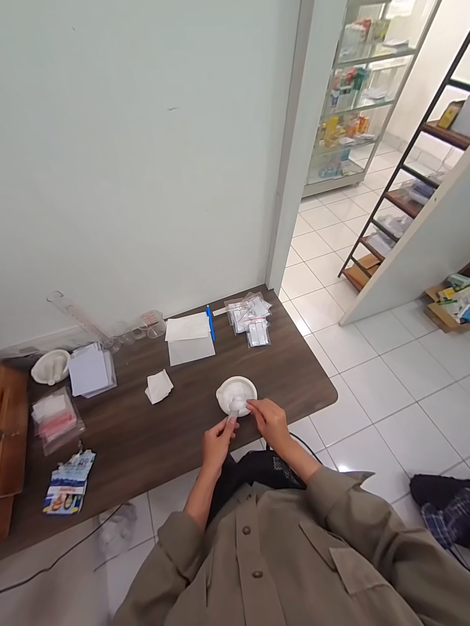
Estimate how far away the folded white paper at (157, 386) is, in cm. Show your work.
Opposite edges: (145, 393), (170, 380)
Actual span ≈ 8.3 cm
Apparent span = √((170 - 145)² + (393 - 380)²) = 28 px
Focal length ≈ 230 px
Depth = focal length × actual span / apparent span = 230 × 8.3 / 28 = 68.2 cm
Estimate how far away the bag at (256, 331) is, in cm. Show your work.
Opposite edges: (256, 318), (259, 346)
Actual span ≈ 9.1 cm
Apparent span = √((259 - 256)² + (346 - 318)²) = 28 px
Depth = focal length × actual span / apparent span = 230 × 9.1 / 28 = 74.8 cm
